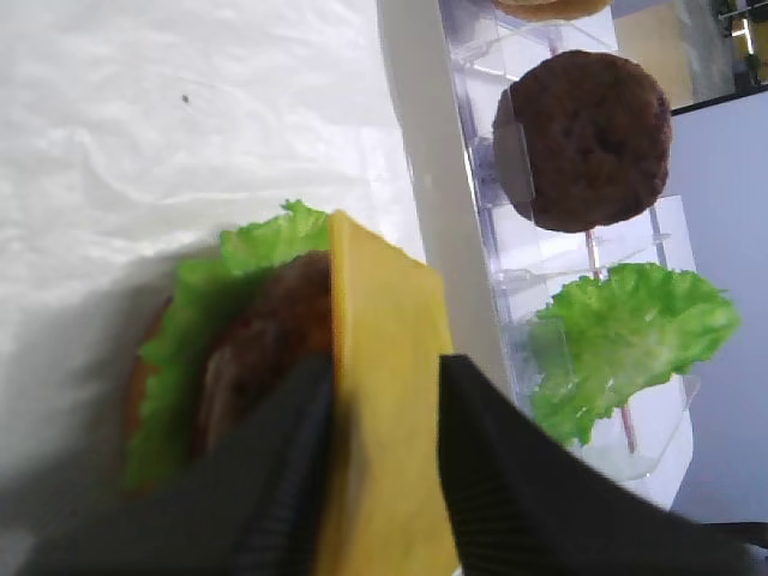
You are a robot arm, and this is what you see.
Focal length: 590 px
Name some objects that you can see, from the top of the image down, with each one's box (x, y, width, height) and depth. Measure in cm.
1. clear plastic tray: [440, 0, 258, 481]; 31.0 cm
2. brown burger patty: [493, 52, 178, 180]; 28.7 cm
3. green lettuce leaf: [124, 202, 206, 288]; 14.3 cm
4. brown burger patty: [196, 252, 136, 199]; 13.5 cm
5. green lettuce leaf: [529, 264, 211, 180]; 31.1 cm

